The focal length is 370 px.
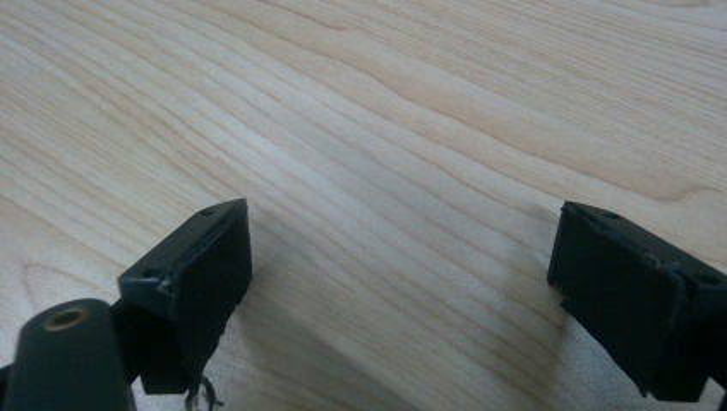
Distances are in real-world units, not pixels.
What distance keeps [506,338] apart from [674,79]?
7.13 inches

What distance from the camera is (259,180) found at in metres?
0.141

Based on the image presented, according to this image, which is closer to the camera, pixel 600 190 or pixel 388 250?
pixel 388 250

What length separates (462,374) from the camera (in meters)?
0.114

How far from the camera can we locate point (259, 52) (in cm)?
17.9

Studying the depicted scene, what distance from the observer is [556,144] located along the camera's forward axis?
0.177m

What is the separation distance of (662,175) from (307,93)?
0.164 m

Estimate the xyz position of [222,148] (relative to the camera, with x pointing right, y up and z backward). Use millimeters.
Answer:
(-55, 22, -146)

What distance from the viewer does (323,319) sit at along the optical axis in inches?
4.41

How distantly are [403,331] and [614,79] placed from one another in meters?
0.186

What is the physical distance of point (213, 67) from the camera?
0.558 ft

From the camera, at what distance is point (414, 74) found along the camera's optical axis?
0.187m

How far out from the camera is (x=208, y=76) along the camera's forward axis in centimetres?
16.7

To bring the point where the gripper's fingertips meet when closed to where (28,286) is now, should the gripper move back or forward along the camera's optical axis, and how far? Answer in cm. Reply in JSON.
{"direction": "back", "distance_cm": 2.2}

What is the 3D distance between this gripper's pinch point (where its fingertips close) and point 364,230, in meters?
0.027

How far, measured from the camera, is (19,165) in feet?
0.379

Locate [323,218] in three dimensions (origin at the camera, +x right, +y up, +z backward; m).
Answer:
(-0.015, -0.005, -0.137)

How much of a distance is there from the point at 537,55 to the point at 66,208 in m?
0.228

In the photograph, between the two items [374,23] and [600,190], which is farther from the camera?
[374,23]

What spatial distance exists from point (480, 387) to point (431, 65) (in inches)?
5.91

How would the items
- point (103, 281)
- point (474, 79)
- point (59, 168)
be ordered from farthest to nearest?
point (474, 79)
point (59, 168)
point (103, 281)

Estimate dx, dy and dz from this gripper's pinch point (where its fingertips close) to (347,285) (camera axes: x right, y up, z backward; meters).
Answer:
(-0.014, -0.020, -0.010)

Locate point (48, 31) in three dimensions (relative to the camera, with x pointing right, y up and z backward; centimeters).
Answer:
(-13.5, 7.5, -15.9)

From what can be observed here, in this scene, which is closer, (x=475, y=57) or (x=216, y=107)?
(x=216, y=107)

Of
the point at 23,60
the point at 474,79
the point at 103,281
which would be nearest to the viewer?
the point at 103,281

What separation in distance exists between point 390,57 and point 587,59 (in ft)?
0.383

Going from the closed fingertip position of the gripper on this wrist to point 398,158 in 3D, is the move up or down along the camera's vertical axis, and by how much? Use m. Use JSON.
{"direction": "up", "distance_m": 0.026}
